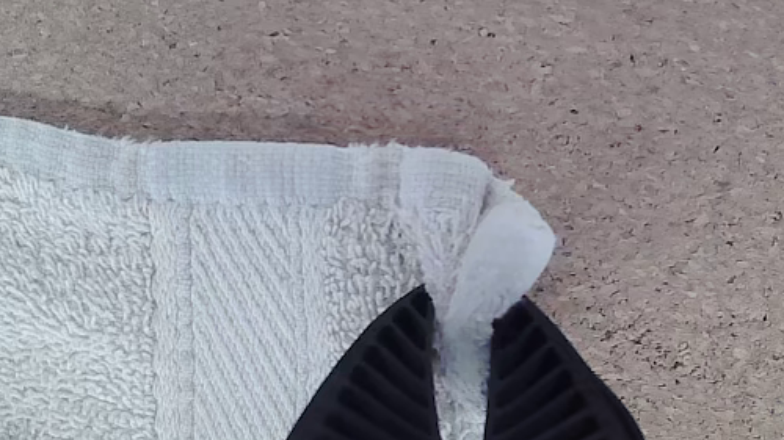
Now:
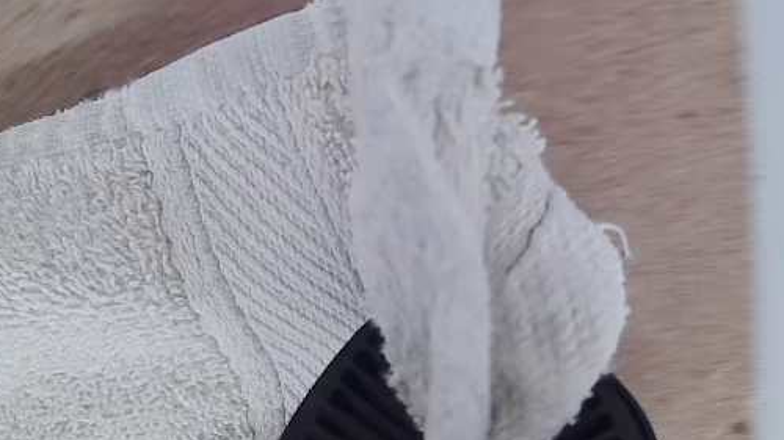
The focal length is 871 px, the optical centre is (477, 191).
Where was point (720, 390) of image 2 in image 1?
out of view
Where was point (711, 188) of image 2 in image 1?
out of view
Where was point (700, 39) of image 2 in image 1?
out of view
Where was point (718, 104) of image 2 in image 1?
out of view
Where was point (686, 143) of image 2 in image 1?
out of view
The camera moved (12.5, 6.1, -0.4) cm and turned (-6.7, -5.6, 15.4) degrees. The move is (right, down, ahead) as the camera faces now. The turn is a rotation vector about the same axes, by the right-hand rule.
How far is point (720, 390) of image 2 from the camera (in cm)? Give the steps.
Match in image 1: out of view, so can't triangulate
Depth by eye: about 13.3 cm
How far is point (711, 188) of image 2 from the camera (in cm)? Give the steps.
Match in image 1: out of view, so can't triangulate
Depth by eye: about 12.7 cm
